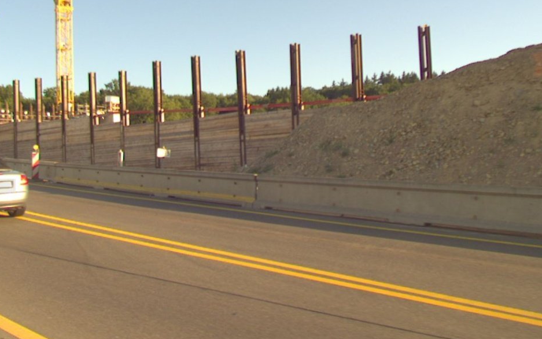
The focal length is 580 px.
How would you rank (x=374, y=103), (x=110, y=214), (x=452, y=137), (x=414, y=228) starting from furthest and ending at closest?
(x=374, y=103), (x=452, y=137), (x=110, y=214), (x=414, y=228)

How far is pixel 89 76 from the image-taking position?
118ft

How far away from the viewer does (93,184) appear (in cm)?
1995

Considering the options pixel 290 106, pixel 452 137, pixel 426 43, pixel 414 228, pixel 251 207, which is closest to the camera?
pixel 414 228

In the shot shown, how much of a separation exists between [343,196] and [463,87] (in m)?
8.21

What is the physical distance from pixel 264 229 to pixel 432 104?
385 inches

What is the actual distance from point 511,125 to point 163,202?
9571mm

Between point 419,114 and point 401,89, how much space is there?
7.27 ft

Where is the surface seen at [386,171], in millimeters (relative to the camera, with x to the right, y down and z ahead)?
(3210, 46, 16454)

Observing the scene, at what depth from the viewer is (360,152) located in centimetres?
1789

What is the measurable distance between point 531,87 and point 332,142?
600cm

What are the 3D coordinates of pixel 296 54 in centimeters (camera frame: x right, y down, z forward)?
(114, -520, 2665)

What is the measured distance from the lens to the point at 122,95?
34.0 m

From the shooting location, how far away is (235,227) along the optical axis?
10.9m

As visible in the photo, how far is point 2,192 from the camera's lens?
9.73 meters

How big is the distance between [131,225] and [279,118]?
16766 millimetres

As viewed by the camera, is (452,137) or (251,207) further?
(452,137)

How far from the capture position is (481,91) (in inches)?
699

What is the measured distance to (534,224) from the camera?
9.74 m

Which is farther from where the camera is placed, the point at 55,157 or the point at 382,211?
the point at 55,157

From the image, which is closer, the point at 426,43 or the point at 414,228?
the point at 414,228

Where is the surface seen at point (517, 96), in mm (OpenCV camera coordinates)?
(6927, -2036, 16809)

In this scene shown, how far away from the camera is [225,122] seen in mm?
28947
